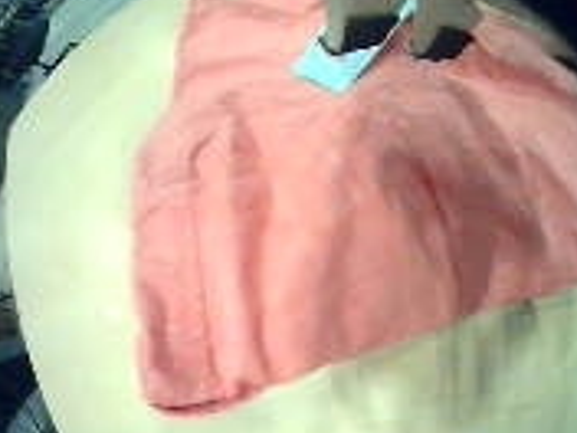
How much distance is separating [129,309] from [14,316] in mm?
2127

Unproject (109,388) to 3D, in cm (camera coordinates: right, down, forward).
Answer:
(-15.7, 13.7, 13.9)

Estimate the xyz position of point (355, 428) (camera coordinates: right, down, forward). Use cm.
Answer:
(4.8, 11.6, 10.7)

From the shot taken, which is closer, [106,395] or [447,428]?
[447,428]

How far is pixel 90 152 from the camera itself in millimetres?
197

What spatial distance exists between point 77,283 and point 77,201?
79 millimetres

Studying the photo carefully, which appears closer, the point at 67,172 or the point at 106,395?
the point at 106,395

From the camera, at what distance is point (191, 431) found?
11.9 cm

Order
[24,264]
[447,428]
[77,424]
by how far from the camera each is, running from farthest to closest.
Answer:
[24,264] → [77,424] → [447,428]

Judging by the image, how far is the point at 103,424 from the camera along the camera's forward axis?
132mm

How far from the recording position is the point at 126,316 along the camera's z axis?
0.151 meters

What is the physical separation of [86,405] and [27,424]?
871mm

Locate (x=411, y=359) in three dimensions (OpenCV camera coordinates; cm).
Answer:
(7.1, 6.9, 11.4)

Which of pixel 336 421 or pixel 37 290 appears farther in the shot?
pixel 37 290

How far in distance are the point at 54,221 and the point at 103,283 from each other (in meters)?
0.110

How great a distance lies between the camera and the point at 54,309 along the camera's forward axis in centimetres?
17.2

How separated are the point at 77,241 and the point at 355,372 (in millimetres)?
250

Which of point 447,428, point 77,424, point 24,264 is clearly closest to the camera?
point 447,428

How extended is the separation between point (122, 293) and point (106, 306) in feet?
0.080

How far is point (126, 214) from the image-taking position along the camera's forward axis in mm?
170

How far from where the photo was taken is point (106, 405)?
0.136 meters

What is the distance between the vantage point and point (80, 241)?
0.582 ft

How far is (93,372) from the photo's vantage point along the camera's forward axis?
5.76 inches
